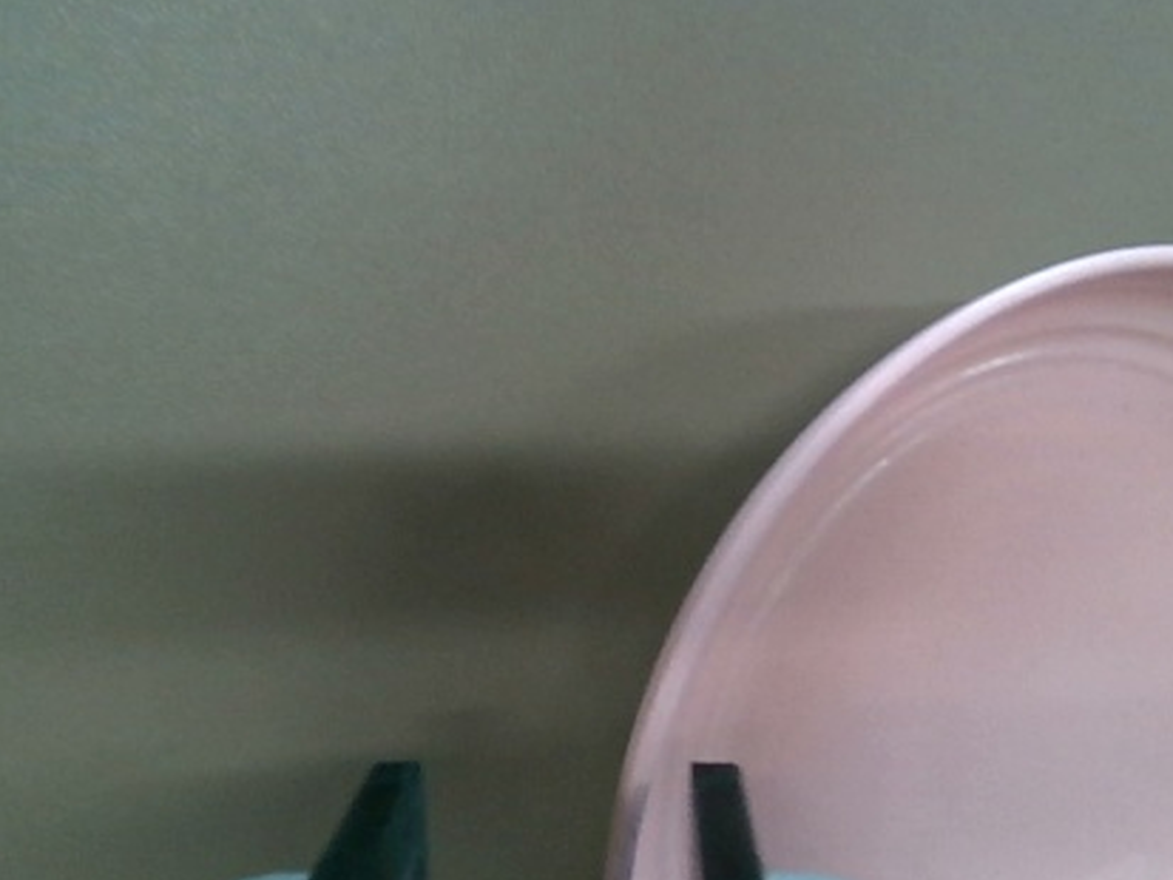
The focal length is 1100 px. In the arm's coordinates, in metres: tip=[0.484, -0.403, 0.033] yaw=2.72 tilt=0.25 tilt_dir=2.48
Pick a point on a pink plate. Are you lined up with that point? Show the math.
Pink plate: at (1089, 637)
Where the gripper would land: (515, 722)
Offset right in the picture ≈ 0.103 m
Offset up in the picture ≈ 0.013 m
Picture right, in the arm's axes = (cos(yaw), sin(yaw)) = (cos(2.72), sin(2.72)) = (-0.912, 0.409)
Picture up, in the arm's axes = (-sin(yaw), cos(yaw)) = (-0.409, -0.912)
Move = offset right × picture right + offset up × picture up = 0.103 × (-0.912, 0.409) + 0.013 × (-0.409, -0.912) = (-0.099, 0.030) m
Goal = tip + move = (0.484, -0.403) + (-0.099, 0.030) = (0.385, -0.373) m
Distance to move = √((-0.099)² + 0.030²) = 0.103 m
Lined up (within 0.02 m)? 0.103 ≥ 0.02, so no
